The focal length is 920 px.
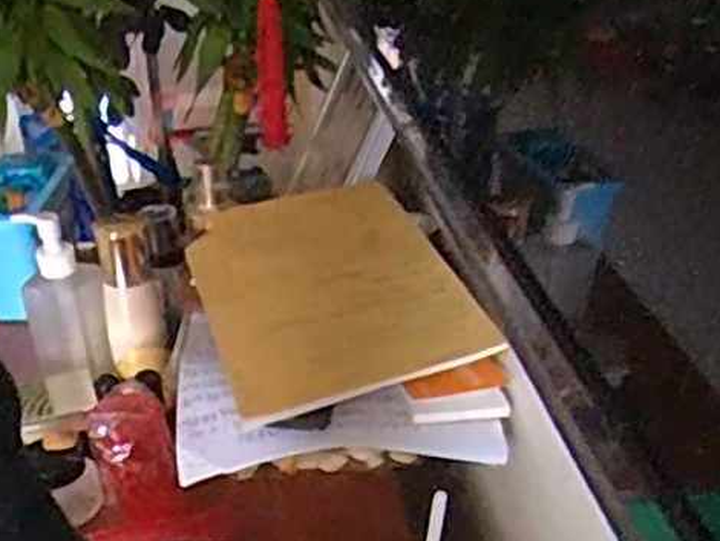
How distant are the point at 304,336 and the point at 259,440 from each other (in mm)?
80

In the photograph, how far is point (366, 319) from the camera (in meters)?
0.611

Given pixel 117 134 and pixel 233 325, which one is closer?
pixel 233 325

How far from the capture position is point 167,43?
148.8 centimetres

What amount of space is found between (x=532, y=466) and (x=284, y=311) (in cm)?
19.9

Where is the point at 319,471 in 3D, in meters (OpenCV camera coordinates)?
(-0.032, 0.156, 0.705)

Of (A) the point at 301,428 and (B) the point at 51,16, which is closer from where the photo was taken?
(A) the point at 301,428

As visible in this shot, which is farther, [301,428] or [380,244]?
[380,244]

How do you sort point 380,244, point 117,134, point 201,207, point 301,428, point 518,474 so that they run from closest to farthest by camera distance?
1. point 301,428
2. point 518,474
3. point 380,244
4. point 201,207
5. point 117,134

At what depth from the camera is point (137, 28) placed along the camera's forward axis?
1482mm

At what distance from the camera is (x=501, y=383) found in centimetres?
58.7

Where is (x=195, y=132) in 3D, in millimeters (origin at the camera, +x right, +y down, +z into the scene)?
(-330, -273, 1903)

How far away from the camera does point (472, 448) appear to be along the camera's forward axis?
568 millimetres

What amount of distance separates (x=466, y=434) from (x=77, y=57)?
62.0cm

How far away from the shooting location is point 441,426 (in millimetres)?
571

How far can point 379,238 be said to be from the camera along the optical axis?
70.1 cm

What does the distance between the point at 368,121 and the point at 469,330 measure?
13.46 inches

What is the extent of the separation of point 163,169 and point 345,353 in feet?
3.539

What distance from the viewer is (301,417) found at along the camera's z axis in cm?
55.9

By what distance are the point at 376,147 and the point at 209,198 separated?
16.9 centimetres

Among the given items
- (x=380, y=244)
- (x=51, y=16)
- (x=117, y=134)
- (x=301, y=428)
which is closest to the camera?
(x=301, y=428)

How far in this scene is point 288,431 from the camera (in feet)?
1.820

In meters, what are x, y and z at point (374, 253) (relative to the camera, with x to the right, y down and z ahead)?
(0.011, -0.011, 0.682)
